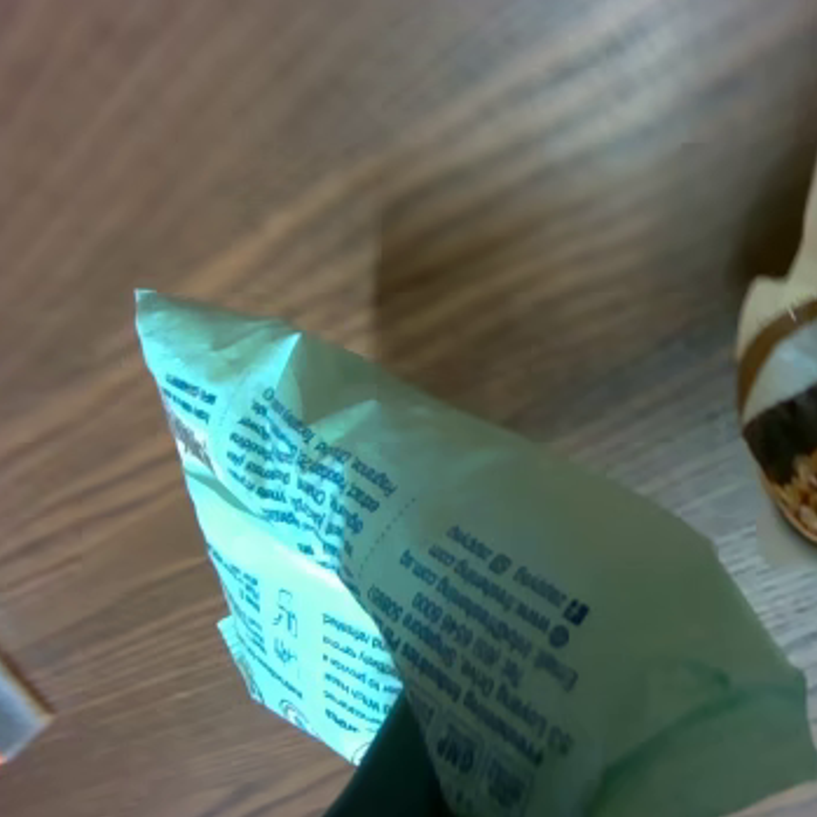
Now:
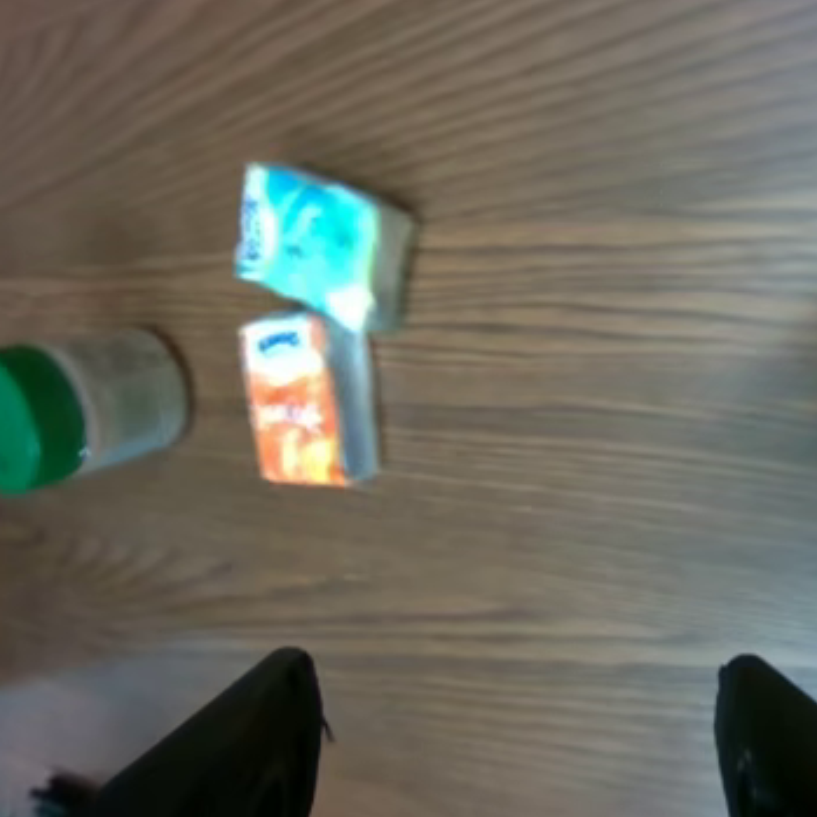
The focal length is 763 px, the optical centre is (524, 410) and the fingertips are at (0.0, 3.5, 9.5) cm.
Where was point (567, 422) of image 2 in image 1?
[152, 602]
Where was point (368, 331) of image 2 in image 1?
out of view
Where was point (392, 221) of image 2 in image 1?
out of view
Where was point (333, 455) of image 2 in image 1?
out of view
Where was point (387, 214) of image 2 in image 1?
out of view
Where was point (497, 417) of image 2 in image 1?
[99, 624]
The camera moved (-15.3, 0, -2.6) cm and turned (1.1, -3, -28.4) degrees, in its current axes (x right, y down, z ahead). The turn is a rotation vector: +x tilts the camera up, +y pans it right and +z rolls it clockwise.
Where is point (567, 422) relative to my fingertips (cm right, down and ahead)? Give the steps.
Match in image 1: (152, 602)
Lens distortion: small
Corrected for the turn = (152, 602) rotated by (-1.1, 3, 28.4) degrees = (150, 426)
Disparity in x = 150 - 567 = -417 px
Pixels from centre = 150 - 524 = -374 px
Depth = (focal length × move right - pixels from centre × move ahead) / disparity = (763 × (-15.3) - (-374) × (-2.6)) / (-417) = (-11673.9 - 972.4) / (-417) = -12646.3 / (-417) = 30.3 cm
Right of the camera = (x - centre x) × depth / focal length = (567 - 524) × 30.3 / 763 = 1.7 cm
Down from the camera = (y - centre y) × depth / focal length = (422 - 410) × 30.3 / 763 = 0.5 cm
Offset = (right, down, depth) - fingertips = (1.7, 0.5, 30.3) - (0.0, 3.5, 9.5) = (1.7, -3.0, 20.8) cm
Between the fingers? no
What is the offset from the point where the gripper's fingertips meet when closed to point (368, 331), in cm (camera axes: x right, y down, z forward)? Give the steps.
Match in image 1: out of view, so can't triangulate
Depth ≈ 30.7 cm
Right of the camera = (x - centre x) × depth / focal length = (368 - 524) × 30.7 / 763 = -6.3 cm
Down from the camera = (y - centre y) × depth / focal length = (331 - 410) × 30.7 / 763 = -3.2 cm
Offset = (right, down, depth) - fingertips = (-6.3, -3.2, 30.7) - (0.0, 3.5, 9.5) = (-6.3, -6.7, 21.2) cm
Between the fingers? no
